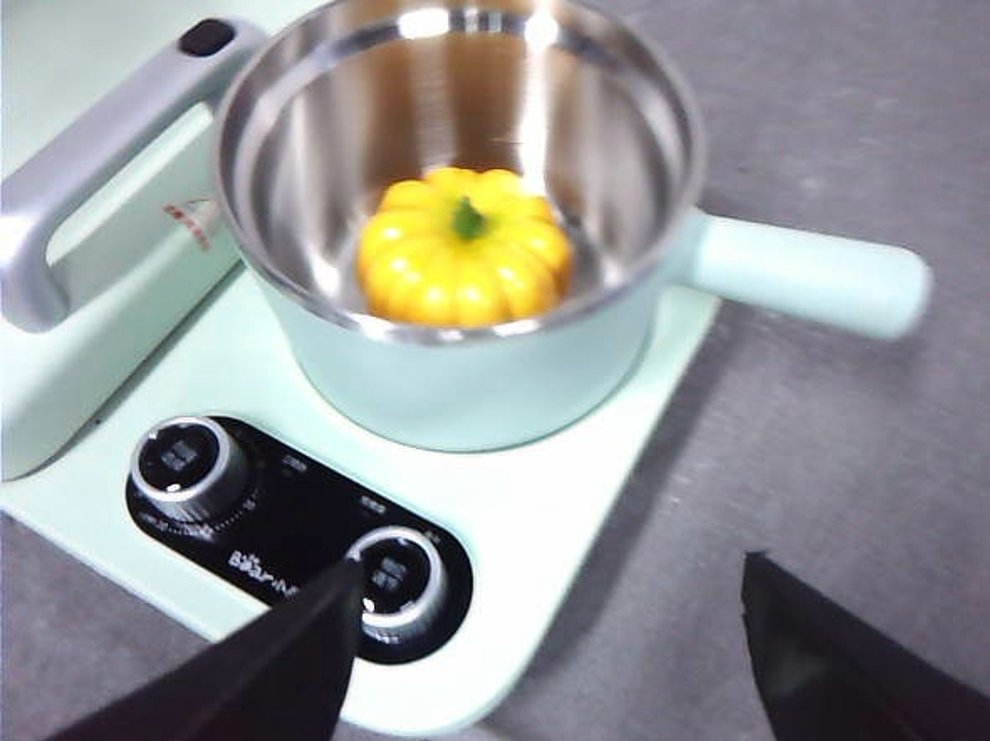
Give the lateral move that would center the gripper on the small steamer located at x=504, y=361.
0.6 inches to the left
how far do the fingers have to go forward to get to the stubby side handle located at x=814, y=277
6.0 inches
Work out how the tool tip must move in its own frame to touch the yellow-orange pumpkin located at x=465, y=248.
1.2 inches to the left, 1.0 inches up and 6.5 inches forward
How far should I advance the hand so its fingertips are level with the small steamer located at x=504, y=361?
4.4 inches
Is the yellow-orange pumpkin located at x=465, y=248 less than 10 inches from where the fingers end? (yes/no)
yes
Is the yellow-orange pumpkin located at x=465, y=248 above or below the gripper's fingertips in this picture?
above
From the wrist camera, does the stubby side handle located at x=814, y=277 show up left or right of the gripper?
right
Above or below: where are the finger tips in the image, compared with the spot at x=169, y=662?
above
